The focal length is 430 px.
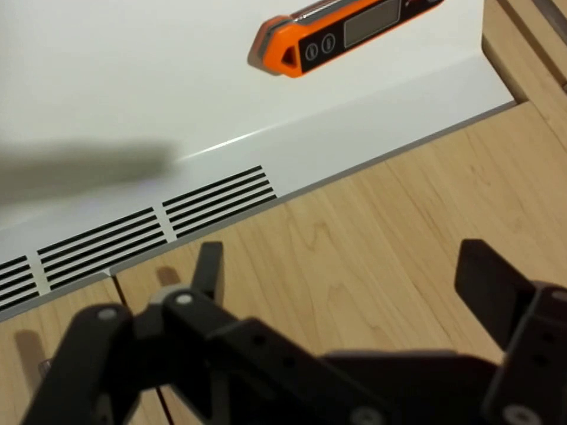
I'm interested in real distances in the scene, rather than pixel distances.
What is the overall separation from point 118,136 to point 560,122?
0.38 meters

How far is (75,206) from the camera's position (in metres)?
0.30

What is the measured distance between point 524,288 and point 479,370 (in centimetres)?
4.7

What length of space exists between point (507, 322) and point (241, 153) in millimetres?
245

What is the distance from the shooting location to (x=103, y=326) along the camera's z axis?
10.0 centimetres

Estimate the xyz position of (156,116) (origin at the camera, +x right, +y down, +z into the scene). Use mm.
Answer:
(-87, -65, 291)

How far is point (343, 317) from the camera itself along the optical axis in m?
0.31

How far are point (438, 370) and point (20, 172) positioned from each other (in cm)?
27.2

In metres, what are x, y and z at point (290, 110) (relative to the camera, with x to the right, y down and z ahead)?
(0.006, -0.082, 0.351)

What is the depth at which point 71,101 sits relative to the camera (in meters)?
0.25

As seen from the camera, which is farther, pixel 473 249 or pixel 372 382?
pixel 473 249

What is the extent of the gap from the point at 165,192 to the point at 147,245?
42 millimetres

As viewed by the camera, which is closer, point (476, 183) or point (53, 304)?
point (53, 304)

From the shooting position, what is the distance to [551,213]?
0.37 m

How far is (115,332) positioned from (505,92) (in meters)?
0.42

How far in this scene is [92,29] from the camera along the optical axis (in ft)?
0.76

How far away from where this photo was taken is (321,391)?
75 mm

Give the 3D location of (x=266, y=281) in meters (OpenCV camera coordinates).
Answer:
(-0.012, 0.048, 0.304)

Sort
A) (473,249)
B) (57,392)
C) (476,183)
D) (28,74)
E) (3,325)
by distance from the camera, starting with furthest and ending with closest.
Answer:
(476,183) → (3,325) → (28,74) → (473,249) → (57,392)

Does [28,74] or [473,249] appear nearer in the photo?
[473,249]

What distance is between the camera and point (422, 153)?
363 millimetres

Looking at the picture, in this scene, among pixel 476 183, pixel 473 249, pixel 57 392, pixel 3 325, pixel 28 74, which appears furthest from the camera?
pixel 476 183

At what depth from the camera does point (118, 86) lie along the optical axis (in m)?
0.26
